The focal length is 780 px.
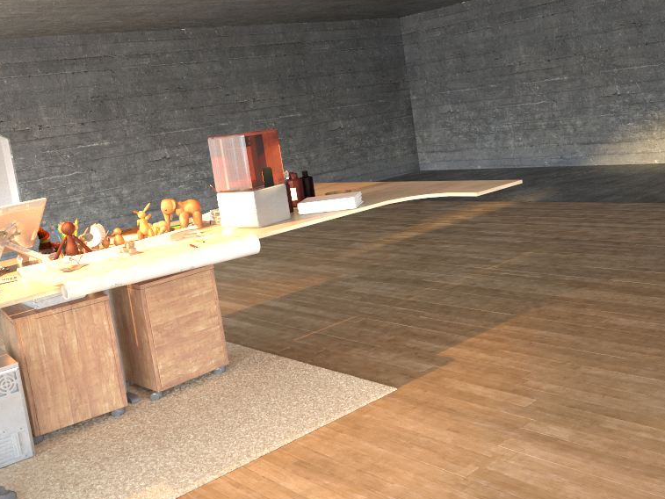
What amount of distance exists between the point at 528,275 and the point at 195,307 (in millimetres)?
2249

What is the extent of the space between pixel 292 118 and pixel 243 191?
7.86 meters

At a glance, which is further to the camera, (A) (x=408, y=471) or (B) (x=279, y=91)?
(B) (x=279, y=91)

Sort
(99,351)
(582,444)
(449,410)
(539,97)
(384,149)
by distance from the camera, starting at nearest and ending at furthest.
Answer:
(582,444) < (449,410) < (99,351) < (539,97) < (384,149)

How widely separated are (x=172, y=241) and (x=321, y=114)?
27.2ft

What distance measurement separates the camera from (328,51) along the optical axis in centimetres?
1178

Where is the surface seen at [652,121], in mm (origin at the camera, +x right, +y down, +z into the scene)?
(4118, -1638, 9682)

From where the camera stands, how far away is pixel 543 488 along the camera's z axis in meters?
2.47

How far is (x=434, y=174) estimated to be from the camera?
12.3 m

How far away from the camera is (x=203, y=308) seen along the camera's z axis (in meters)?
3.91

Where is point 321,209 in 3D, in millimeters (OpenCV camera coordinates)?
(-53, -205, 3955)

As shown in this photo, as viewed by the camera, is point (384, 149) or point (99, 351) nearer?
point (99, 351)

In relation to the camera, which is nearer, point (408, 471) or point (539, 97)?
point (408, 471)

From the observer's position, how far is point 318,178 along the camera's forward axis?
38.7 feet

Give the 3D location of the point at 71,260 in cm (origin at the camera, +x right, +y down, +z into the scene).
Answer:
(-110, 4, 336)

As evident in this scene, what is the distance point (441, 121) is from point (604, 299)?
858cm

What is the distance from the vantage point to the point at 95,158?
9.65 m

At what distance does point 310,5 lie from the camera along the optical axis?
31.4ft

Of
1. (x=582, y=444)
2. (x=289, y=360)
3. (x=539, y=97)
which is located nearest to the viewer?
(x=582, y=444)

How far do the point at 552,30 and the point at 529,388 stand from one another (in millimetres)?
8402

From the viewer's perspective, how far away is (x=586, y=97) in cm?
1033

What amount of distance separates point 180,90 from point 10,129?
2214mm

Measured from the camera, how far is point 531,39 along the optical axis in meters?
10.8
